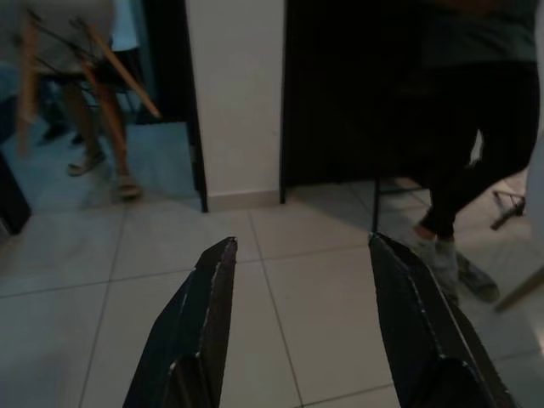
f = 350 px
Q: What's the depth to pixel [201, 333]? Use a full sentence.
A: Pixel [201, 333] appears at a camera distance of 6.9 cm.
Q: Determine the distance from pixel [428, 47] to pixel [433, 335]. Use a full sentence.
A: Going straight from pixel [428, 47] to pixel [433, 335] covers 106.7 cm.
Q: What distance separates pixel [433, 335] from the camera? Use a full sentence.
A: The z-distance from the camera to pixel [433, 335] is 6.8 cm.
